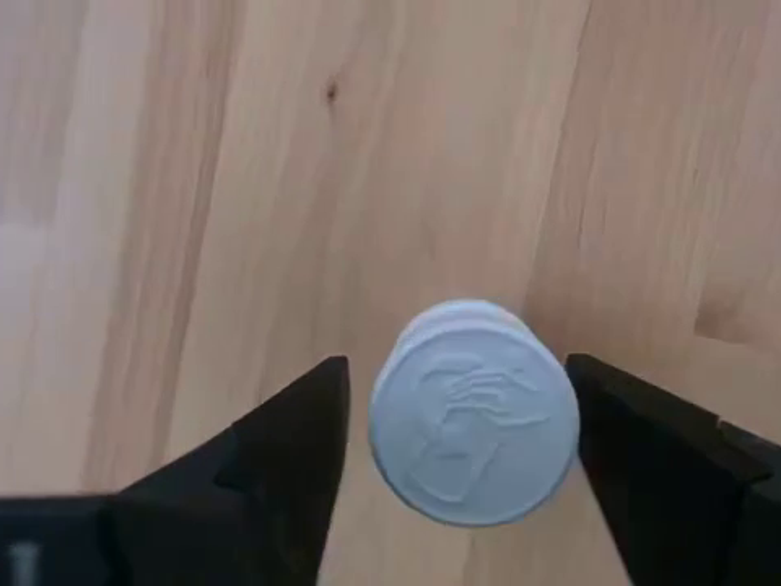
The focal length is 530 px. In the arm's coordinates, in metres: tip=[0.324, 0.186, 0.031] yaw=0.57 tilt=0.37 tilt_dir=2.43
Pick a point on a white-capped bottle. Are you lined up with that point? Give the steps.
White-capped bottle: at (472, 412)
Spot straight below the gripper: (473, 384)
Error right in the picture ≈ 0.000 m
Error up in the picture ≈ 0.000 m
Picture right, in the arm's axes = (cos(yaw), sin(yaw)) = (cos(0.57), sin(0.57)) = (0.842, 0.540)
Picture up, in the arm's axes = (-sin(yaw), cos(yaw)) = (-0.540, 0.842)
Move = error right × picture right + error up × picture up = 0.000 × (0.842, 0.540) + 0.000 × (-0.540, 0.842) = (0.000, 0.000) m
Target = tip + move = (0.324, 0.186) + (0.000, 0.000) = (0.324, 0.186) m
Distance to move = √(0.000² + 0.000²) = 0.000 m
Lined up (within 0.02 m)? 0.000 < 0.02, so yes
